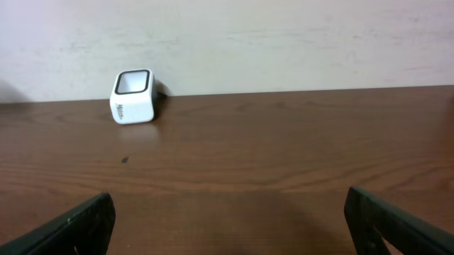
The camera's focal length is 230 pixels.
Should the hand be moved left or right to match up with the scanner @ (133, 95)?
Left.
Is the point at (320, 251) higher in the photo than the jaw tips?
No.
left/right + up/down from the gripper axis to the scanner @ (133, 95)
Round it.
Left by 19 centimeters, down by 7 centimeters.
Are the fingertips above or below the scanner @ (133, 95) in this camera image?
Below.
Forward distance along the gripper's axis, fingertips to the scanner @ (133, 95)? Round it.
39 centimeters.
